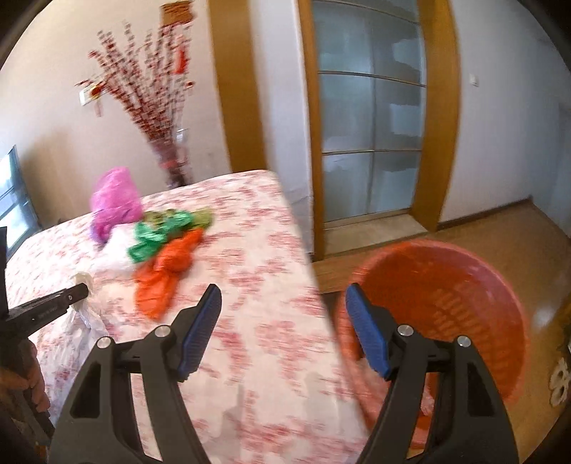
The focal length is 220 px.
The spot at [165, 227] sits 299 millimetres from the camera.
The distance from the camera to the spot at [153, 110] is 460 millimetres.
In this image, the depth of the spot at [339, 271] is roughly 1260 millimetres.
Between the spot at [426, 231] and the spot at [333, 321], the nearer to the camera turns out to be the spot at [333, 321].
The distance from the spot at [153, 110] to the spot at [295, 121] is 595 millimetres.
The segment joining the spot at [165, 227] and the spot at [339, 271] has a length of 1114 millimetres.
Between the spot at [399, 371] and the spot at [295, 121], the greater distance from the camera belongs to the spot at [295, 121].
